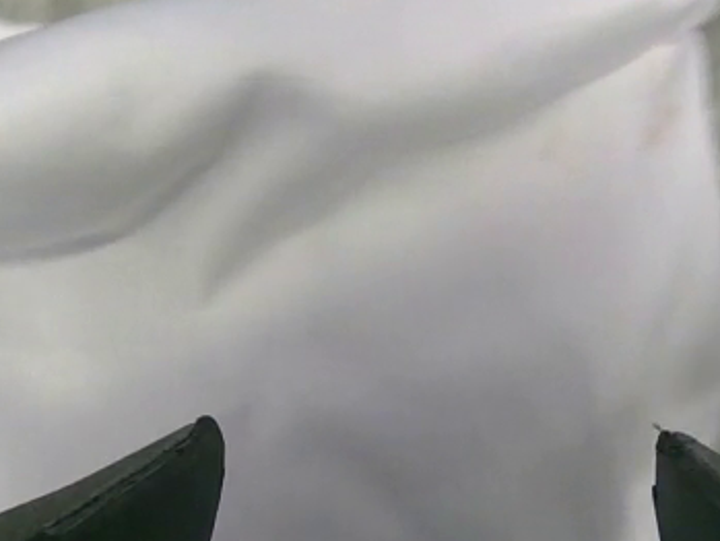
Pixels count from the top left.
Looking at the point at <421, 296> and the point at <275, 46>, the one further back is the point at <421, 296>.
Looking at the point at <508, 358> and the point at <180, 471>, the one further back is the point at <508, 358>.
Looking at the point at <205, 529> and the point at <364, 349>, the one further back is the point at <364, 349>.
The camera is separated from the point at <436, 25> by 16.4 cm.
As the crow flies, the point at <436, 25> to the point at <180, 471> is 9.8 cm.
